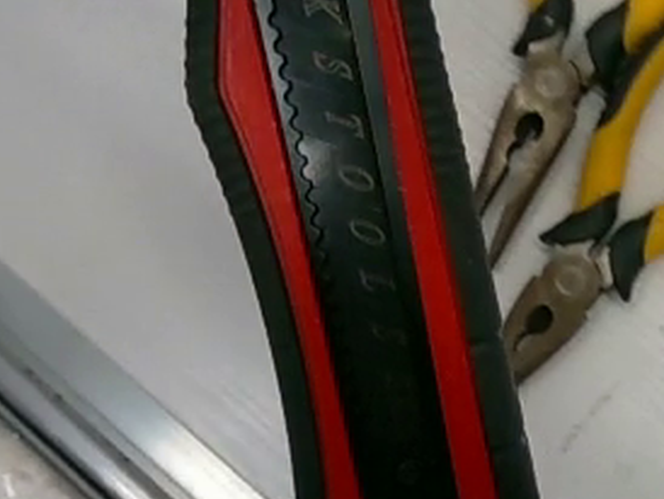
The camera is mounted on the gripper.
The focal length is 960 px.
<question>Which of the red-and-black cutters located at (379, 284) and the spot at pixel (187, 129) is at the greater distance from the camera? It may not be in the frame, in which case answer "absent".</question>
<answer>spot at pixel (187, 129)</answer>
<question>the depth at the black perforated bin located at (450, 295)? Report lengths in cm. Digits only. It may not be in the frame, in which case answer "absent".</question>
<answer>absent</answer>
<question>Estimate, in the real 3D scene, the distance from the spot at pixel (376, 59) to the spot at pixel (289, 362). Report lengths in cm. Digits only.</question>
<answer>4.1</answer>
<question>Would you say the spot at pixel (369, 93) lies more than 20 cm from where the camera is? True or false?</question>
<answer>false</answer>
